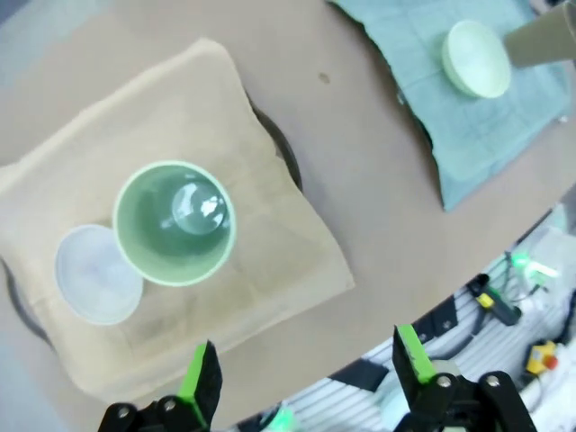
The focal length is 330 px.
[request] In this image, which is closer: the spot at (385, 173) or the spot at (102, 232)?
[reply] the spot at (102, 232)
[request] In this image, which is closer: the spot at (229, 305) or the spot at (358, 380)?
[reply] the spot at (229, 305)
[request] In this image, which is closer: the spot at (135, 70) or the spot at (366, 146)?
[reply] the spot at (135, 70)
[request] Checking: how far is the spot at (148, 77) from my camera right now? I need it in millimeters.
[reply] 318 millimetres
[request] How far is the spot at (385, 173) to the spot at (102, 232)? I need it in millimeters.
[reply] 366 millimetres
